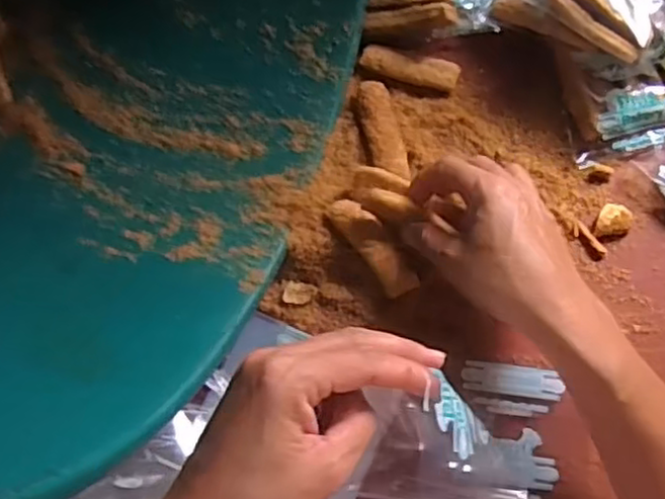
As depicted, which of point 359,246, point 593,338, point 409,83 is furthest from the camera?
point 409,83

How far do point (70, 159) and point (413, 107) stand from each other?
0.723ft

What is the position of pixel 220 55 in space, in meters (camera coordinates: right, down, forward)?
(-0.074, -0.131, 0.493)

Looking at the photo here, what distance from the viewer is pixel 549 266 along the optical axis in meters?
0.353

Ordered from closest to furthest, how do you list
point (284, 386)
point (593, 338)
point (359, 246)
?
point (284, 386)
point (593, 338)
point (359, 246)

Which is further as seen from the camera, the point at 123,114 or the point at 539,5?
the point at 123,114

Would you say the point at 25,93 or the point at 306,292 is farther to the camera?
the point at 25,93

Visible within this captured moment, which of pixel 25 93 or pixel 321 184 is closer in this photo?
pixel 321 184

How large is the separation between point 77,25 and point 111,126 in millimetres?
79

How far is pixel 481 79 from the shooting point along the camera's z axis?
19.12 inches

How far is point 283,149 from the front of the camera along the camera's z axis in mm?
469

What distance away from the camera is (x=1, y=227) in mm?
443

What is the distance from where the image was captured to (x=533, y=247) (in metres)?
0.357

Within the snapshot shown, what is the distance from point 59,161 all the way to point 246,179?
0.378 feet

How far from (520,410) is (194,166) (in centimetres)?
25.4

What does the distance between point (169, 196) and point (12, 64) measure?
0.149 m

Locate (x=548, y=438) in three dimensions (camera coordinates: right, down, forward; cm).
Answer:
(12.7, 11.2, 40.7)

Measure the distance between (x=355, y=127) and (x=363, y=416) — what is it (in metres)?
0.216

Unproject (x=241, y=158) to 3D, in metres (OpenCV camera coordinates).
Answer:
(-0.057, -0.059, 0.470)

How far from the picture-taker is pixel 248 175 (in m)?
0.465

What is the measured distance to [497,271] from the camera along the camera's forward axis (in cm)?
35.2

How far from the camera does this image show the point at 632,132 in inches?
17.59

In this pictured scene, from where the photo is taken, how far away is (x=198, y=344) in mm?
390
